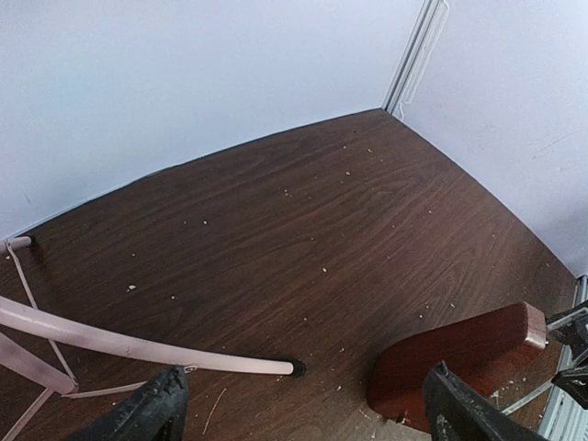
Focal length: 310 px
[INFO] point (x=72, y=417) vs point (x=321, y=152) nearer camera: point (x=72, y=417)
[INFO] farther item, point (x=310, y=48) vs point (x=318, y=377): point (x=310, y=48)
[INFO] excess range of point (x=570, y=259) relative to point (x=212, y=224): 0.17 meters
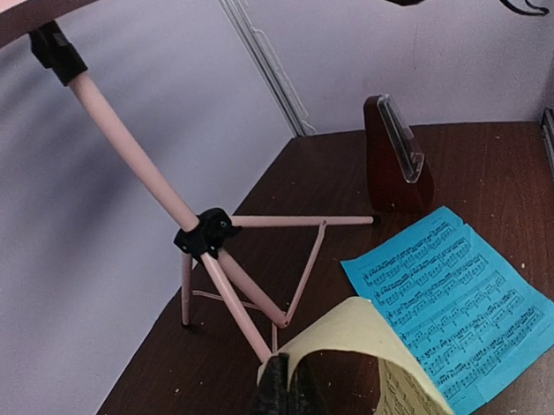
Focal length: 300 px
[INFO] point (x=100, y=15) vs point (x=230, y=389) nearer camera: point (x=230, y=389)
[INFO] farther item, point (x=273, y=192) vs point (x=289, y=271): point (x=273, y=192)
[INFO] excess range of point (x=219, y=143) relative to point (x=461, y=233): 0.33 meters
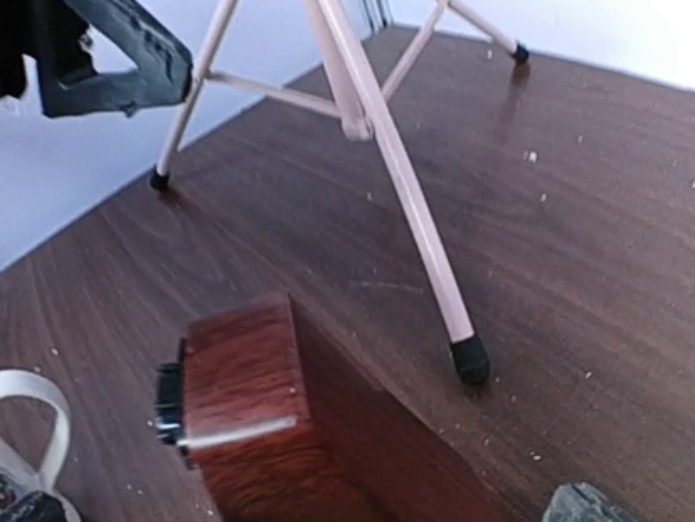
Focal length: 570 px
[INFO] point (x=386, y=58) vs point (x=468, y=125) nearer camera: point (x=468, y=125)
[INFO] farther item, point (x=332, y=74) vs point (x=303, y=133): point (x=303, y=133)
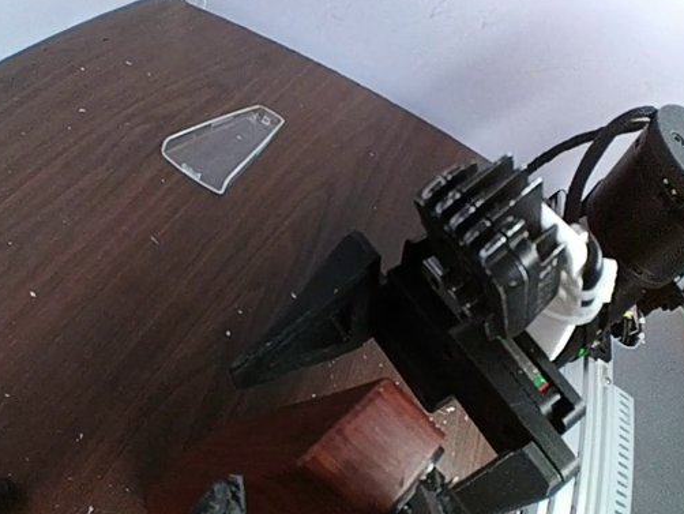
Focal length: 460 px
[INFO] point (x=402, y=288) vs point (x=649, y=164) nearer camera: point (x=649, y=164)
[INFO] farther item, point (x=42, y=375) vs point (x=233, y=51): point (x=233, y=51)
